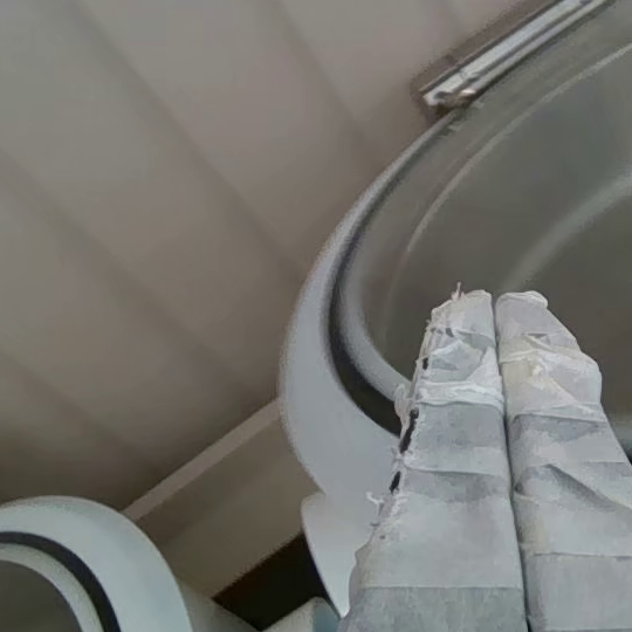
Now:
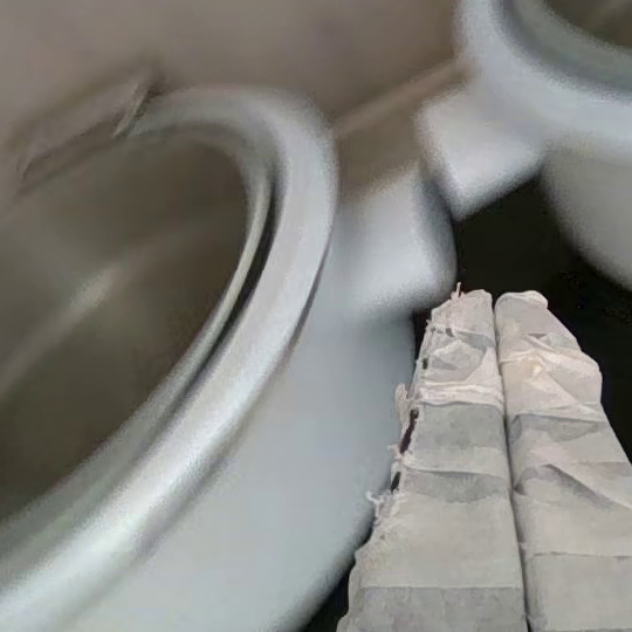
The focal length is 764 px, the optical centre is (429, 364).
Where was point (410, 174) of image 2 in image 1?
[303, 624]
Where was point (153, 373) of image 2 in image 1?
out of view
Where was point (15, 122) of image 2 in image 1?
out of view
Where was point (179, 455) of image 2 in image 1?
out of view
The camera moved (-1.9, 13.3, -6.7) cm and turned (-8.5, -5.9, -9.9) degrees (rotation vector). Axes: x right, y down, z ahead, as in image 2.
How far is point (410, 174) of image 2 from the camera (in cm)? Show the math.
Same point in image 1: (303, 624)
Lens distortion: small
With the camera's turn undone = (303, 624) rotated by (8.5, 5.9, 9.9) degrees = (354, 483)
Disparity in y = 483 - 174 = 309 px
Pixels from centre = 483 - 364 = 119 px
Depth = (focal length * move down - pixels from centre * move ahead) / disparity = (764 * 13.3 - 119 * (-6.7)) / 309 = (10161.2 - (-797.3)) / 309 = 10958.5 / 309 = 35.5 cm
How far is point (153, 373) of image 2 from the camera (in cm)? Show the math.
Same point in image 1: out of view, so can't triangulate
Depth by eye: about 47.9 cm
